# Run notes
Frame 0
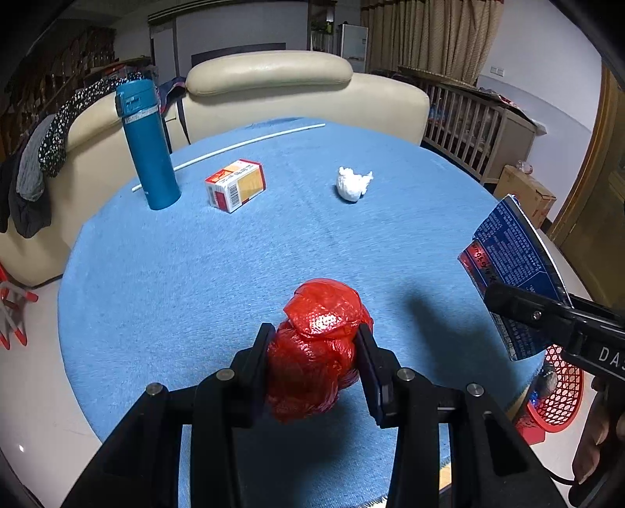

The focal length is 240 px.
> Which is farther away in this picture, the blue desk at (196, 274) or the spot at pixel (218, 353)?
the blue desk at (196, 274)
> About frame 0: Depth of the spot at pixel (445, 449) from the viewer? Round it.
~13 centimetres
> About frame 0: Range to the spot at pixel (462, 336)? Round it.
~21 centimetres
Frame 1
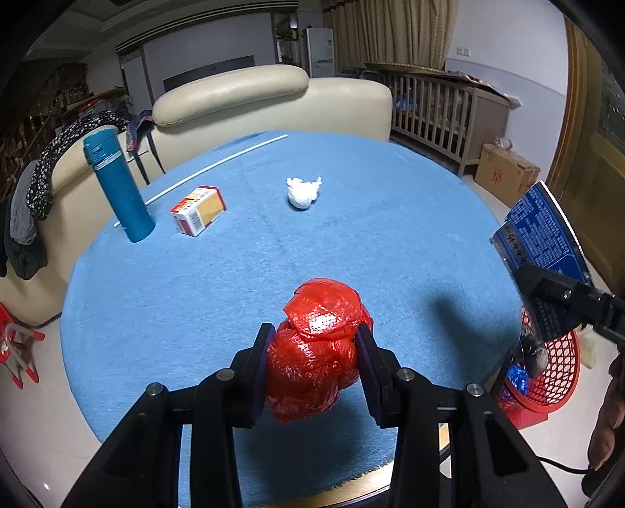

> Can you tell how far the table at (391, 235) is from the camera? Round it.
~33 centimetres
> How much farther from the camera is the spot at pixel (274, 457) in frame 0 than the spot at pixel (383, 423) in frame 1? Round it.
7 centimetres
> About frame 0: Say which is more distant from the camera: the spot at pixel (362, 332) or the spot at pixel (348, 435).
the spot at pixel (348, 435)
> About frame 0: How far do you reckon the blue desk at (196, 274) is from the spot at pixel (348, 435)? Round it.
~23 centimetres
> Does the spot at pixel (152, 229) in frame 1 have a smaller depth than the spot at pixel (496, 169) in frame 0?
yes
